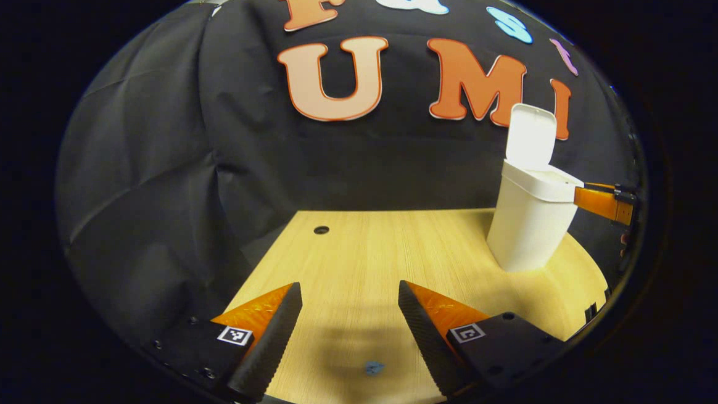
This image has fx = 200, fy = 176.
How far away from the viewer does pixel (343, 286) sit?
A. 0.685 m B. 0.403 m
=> B
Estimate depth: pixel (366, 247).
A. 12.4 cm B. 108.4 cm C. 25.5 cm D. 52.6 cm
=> D
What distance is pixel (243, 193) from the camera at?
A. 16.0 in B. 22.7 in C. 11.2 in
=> B
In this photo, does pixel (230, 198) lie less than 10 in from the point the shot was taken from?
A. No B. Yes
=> A
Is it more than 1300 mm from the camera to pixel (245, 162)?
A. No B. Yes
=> A
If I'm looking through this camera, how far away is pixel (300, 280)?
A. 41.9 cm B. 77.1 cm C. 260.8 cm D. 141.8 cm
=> A
